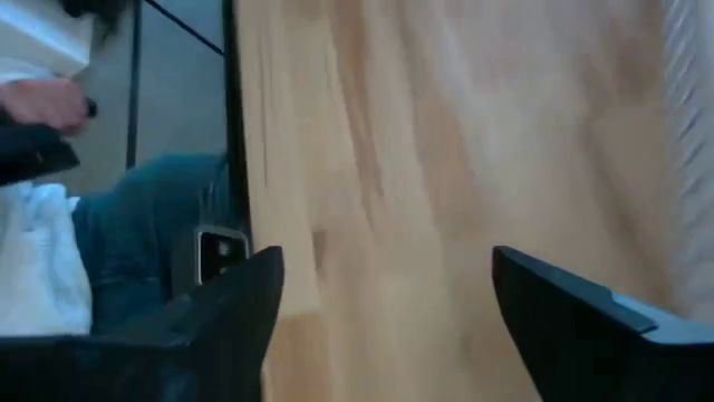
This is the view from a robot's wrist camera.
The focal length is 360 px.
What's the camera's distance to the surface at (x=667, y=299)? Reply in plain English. Estimated at 17.1 cm.
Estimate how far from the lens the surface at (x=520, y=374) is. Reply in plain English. That's 18.8 cm.
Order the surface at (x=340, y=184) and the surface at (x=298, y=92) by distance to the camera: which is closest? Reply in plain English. The surface at (x=340, y=184) is nearer.
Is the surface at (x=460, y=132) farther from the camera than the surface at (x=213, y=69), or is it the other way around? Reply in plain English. It's the surface at (x=213, y=69).
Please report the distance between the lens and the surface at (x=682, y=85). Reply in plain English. Approximately 19.1 cm.
